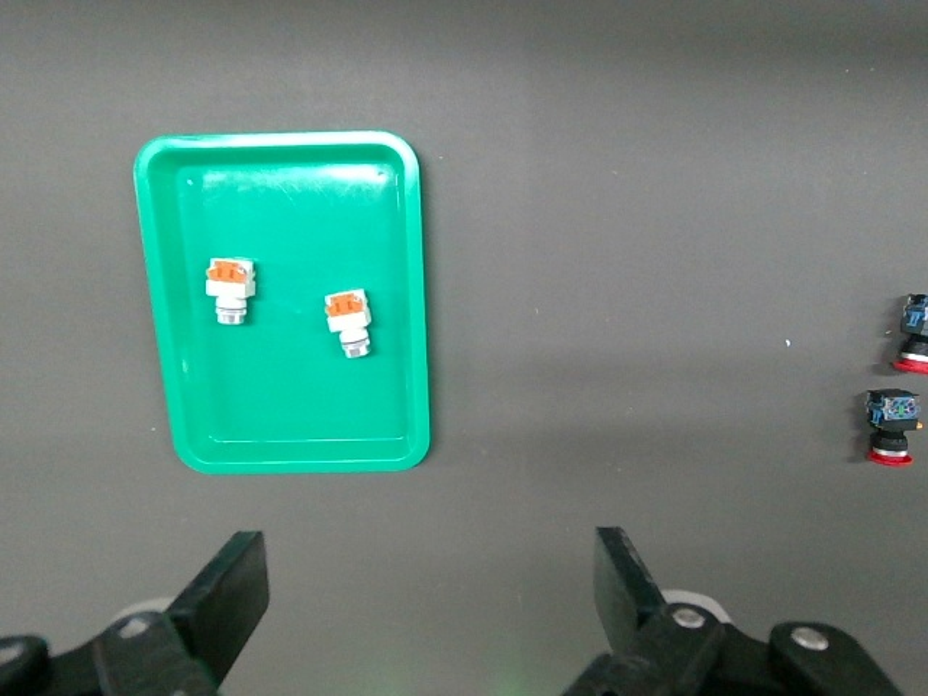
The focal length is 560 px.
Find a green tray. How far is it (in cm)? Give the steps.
Position in the image: (266, 395)
Endpoints: (276, 134), (288, 472)
Apparent span = √((288 − 276)² + (472 − 134)²) = 338 px
Physical span ≈ 33.0 cm
Depth = focal length × physical span / apparent span = 560 × 33.0 / 338 = 54.7 cm
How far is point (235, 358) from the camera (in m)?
0.582
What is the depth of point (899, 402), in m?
0.564
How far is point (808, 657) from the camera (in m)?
0.092
